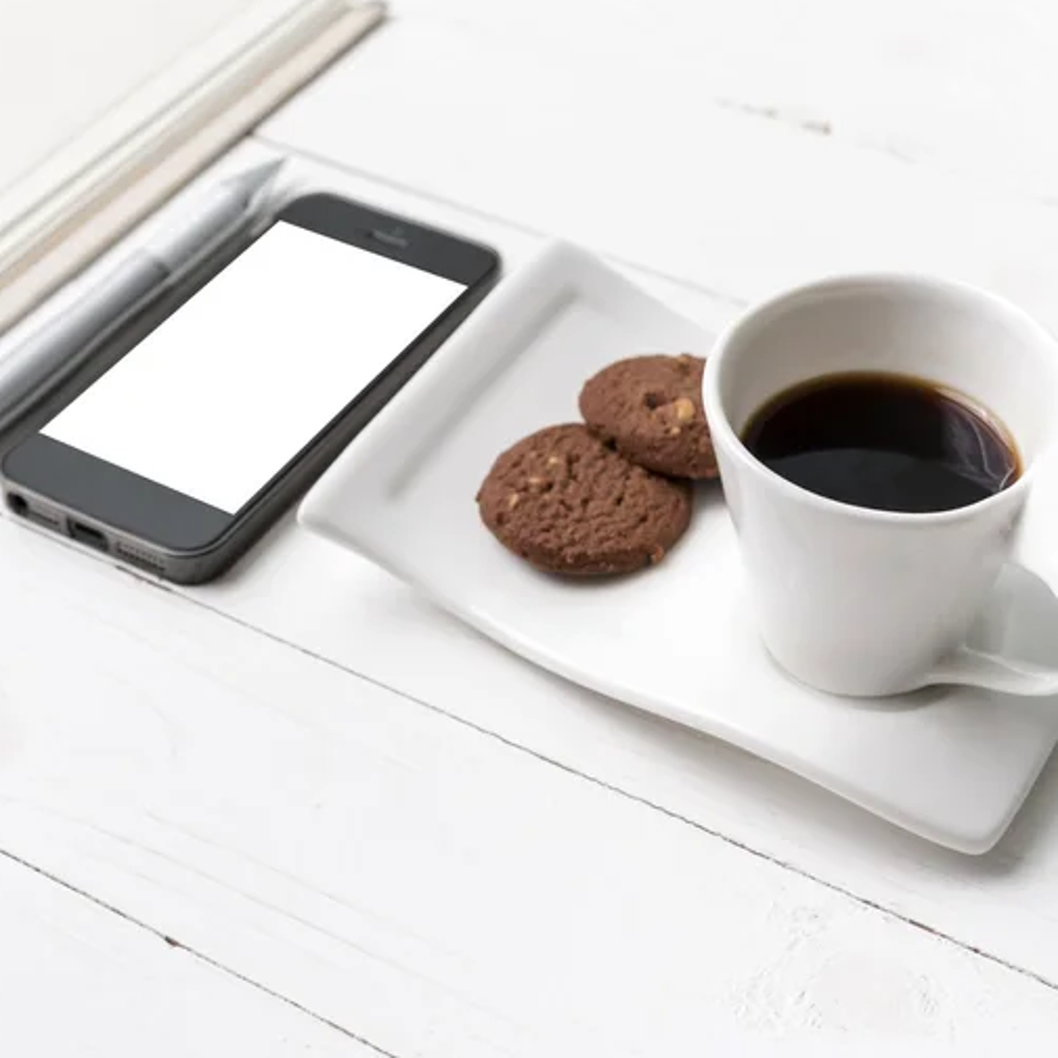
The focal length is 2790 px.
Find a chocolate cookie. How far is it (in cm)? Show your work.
Position in the image: (581, 505)
Edges: (482, 482), (686, 526)
Size in the image = √((686 - 482)² + (526 - 482)²) = 209 px
Real size ≈ 4.5 cm
Distance = focal length · real size / size in the image = 2790 · 4.5 / 209 = 60.1 cm
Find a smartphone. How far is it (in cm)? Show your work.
Position in the image: (246, 388)
Edges: (57, 531), (447, 233)
Size in the image = √((447 - 57)² + (531 - 233)²) = 491 px
Real size ≈ 11.4 cm
Distance = focal length · real size / size in the image = 2790 · 11.4 / 491 = 64.8 cm
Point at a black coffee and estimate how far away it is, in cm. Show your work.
Position in the image: (883, 443)
Edges: (748, 424), (1019, 464)
Size in the image = √((1019 - 748)² + (464 - 424)²) = 274 px
Real size ≈ 5.5 cm
Distance = focal length · real size / size in the image = 2790 · 5.5 / 274 = 56.0 cm
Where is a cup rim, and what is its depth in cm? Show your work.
Position in the image: (828, 285)
Edges: (707, 382), (1054, 344)
Size in the image = √((1054 - 707)² + (382 - 344)²) = 349 px
Real size ≈ 6.9 cm
Distance = focal length · real size / size in the image = 2790 · 6.9 / 349 = 55.2 cm
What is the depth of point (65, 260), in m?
0.716
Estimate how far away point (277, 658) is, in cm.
60.7
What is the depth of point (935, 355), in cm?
57.3
